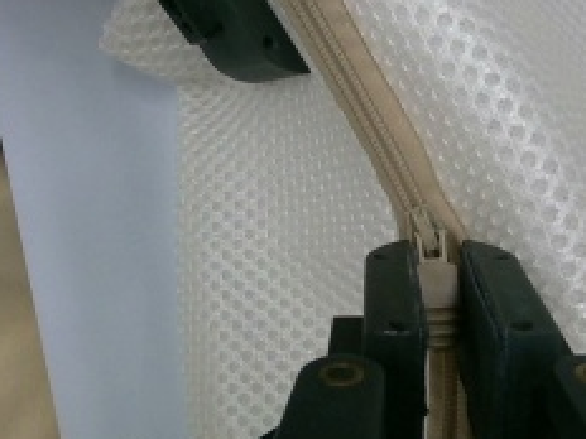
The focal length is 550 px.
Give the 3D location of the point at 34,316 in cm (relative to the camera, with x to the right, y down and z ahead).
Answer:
(-8.9, 3.5, 20.8)

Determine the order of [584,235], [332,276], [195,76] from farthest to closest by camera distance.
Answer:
1. [195,76]
2. [332,276]
3. [584,235]

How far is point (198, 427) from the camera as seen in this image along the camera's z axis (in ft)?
0.517

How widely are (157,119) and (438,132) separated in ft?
0.347

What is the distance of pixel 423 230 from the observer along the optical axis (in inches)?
3.62

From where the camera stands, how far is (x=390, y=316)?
74mm

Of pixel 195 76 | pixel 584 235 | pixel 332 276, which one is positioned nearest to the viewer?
pixel 584 235

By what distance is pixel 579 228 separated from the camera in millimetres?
85

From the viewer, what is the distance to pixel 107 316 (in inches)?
6.50

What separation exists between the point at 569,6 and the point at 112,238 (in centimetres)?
14.4

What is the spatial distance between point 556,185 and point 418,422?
45mm

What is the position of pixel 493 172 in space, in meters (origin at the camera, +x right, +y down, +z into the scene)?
(0.033, -0.008, 0.087)

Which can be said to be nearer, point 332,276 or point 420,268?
point 420,268

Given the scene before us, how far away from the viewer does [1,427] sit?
198mm

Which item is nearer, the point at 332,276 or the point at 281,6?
the point at 281,6

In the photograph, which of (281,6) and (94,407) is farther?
(94,407)

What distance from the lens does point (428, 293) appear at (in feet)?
0.289

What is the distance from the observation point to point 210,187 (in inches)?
6.58

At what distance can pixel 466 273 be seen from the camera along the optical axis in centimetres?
8.5

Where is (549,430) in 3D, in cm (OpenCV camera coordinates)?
(3.3, 2.7, 6.5)

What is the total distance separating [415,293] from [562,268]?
0.090 ft

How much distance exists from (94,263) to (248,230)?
0.147 feet

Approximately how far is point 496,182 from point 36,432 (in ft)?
0.595
